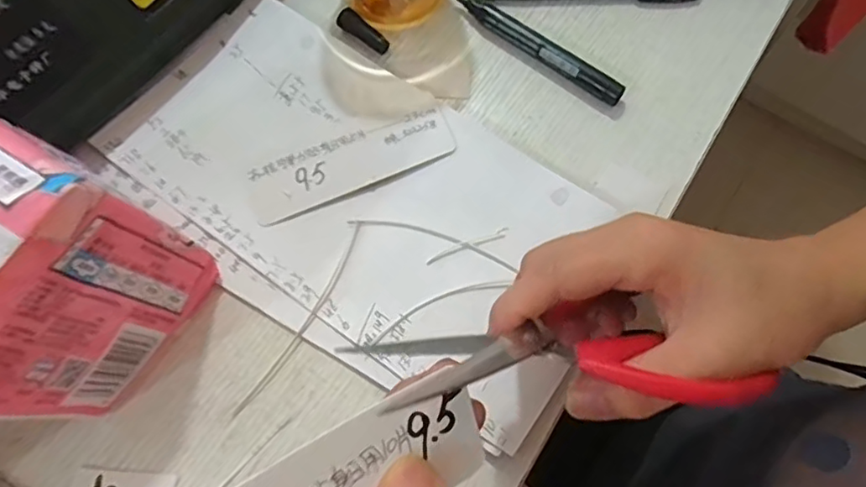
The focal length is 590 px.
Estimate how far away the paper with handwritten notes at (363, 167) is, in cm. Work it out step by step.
Endpoints: (249, 203), (449, 128)
Actual size ~ 11.7 cm
Size in pixels = sqrt((449 - 249)**2 + (203 - 128)**2) = 214 px
Distance = focal length * actual size / size in pixels = 590 * 11.7 / 214 = 32.3 cm
